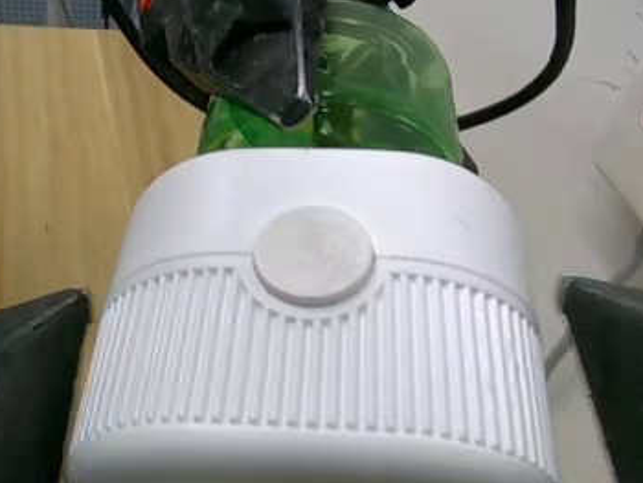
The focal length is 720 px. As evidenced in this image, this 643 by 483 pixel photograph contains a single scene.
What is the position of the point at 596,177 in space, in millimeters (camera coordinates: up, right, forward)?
(31, 133, 358)

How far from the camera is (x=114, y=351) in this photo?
0.258 ft

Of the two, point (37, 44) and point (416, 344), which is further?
point (37, 44)

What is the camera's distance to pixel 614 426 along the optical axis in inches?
3.60

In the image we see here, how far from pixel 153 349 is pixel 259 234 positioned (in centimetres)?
1.7

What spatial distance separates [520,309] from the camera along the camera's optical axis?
0.278 ft

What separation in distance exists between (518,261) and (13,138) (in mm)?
496

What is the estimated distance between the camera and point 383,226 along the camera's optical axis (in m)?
0.08

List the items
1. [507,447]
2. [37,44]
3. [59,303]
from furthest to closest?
[37,44] → [59,303] → [507,447]

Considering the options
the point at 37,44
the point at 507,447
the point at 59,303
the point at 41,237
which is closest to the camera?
the point at 507,447

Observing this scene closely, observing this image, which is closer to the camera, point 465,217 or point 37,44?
point 465,217

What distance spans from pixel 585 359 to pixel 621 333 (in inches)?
0.40

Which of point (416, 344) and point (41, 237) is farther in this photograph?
point (41, 237)

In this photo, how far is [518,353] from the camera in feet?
0.26

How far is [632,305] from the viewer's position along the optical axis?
0.296ft

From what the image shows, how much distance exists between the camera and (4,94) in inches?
21.53

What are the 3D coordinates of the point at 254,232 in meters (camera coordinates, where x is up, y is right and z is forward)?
(0.001, -0.008, 0.081)

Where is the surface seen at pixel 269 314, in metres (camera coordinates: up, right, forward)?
(-0.008, -0.005, 0.075)

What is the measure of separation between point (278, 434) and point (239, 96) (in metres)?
0.05

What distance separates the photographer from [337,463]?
0.07 m

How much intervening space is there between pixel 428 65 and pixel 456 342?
5.9 centimetres

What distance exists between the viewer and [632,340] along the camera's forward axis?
87 mm
